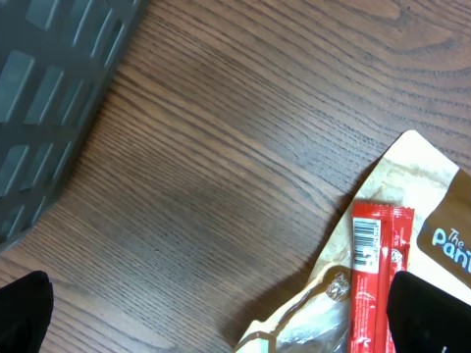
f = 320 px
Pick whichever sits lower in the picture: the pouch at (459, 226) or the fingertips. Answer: The fingertips.
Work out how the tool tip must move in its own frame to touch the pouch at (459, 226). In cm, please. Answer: Right: 15.5 centimeters, down: 4.3 centimeters, forward: 9.5 centimeters.
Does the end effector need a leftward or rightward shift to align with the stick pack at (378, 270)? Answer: Right.
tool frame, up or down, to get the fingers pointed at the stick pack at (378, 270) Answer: Down.
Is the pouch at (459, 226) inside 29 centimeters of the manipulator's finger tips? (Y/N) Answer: Y.
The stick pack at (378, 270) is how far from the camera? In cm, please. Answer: Approx. 19.3 centimeters.
